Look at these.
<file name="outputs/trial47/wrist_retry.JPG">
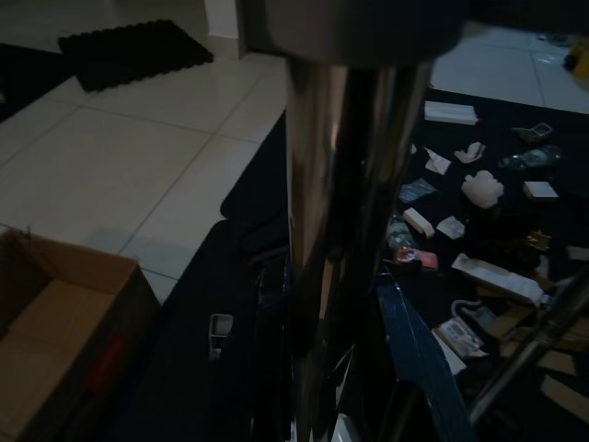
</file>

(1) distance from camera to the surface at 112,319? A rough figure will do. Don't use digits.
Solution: sixty-two centimetres
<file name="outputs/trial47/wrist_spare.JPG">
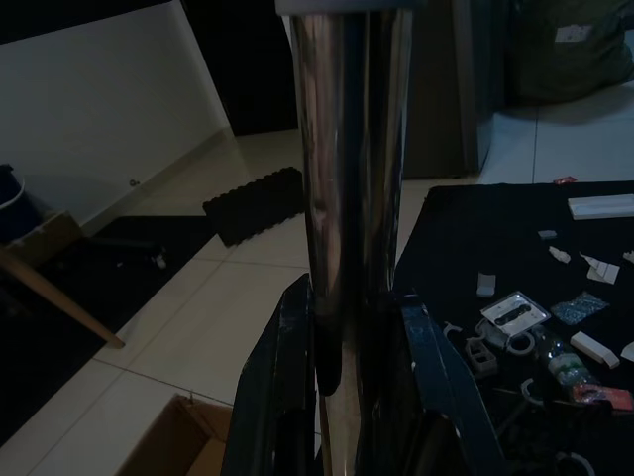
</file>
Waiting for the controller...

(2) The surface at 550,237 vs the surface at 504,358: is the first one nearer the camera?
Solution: no
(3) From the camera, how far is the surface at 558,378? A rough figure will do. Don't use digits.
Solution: eighty centimetres
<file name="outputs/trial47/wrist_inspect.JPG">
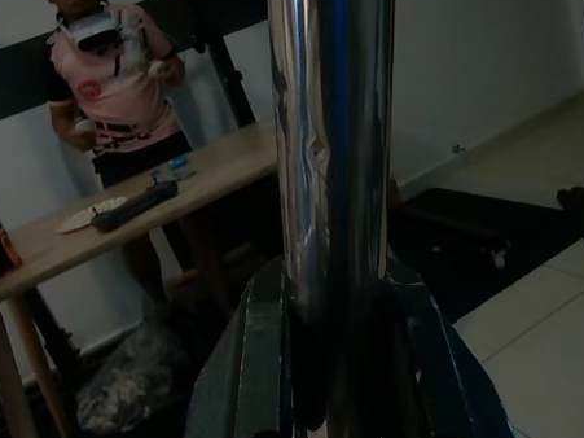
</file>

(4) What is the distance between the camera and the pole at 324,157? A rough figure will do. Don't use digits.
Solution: seven centimetres
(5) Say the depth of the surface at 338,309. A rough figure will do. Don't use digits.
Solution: eight centimetres
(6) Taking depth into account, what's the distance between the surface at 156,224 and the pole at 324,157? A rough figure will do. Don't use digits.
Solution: ninety-six centimetres
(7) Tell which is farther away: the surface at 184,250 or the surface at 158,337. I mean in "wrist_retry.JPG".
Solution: the surface at 184,250
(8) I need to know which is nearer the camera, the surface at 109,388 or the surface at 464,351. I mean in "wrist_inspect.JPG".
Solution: the surface at 464,351
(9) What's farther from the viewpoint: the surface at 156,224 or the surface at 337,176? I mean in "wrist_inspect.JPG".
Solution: the surface at 156,224
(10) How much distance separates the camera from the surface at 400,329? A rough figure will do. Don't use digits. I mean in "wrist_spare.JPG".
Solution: eight centimetres
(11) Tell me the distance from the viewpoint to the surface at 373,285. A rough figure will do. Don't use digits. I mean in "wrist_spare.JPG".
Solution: eight centimetres
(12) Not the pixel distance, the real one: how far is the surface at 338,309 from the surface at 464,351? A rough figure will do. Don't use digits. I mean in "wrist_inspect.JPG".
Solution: two centimetres
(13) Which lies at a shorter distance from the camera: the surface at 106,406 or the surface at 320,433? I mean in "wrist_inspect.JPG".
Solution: the surface at 320,433
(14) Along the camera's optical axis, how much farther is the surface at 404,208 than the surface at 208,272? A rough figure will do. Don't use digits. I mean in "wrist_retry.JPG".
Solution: fourteen centimetres
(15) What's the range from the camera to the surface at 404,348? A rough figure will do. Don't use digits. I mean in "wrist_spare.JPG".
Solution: eight centimetres
